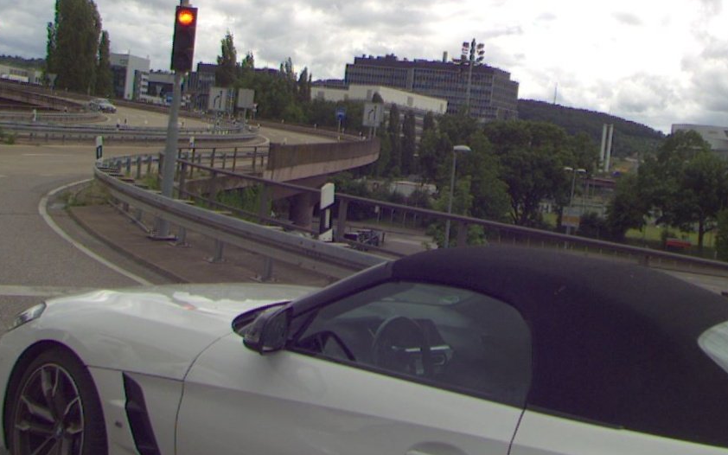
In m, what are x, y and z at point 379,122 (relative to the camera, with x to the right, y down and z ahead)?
(1.16, -7.25, 60.90)

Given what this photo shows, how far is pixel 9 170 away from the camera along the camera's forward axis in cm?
2446

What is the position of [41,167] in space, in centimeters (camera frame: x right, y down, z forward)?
(-1009, -186, 2747)

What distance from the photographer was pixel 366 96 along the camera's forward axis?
60710mm

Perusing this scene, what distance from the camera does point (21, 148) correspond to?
1398 inches

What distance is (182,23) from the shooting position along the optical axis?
12105mm

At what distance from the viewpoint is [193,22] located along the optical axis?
12.2 metres

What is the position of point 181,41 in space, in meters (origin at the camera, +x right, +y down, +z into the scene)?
(-2.58, -2.55, 12.16)

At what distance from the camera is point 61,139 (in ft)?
143

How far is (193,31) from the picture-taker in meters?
12.1

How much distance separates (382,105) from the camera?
2884 inches

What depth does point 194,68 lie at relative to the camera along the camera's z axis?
12.3 meters
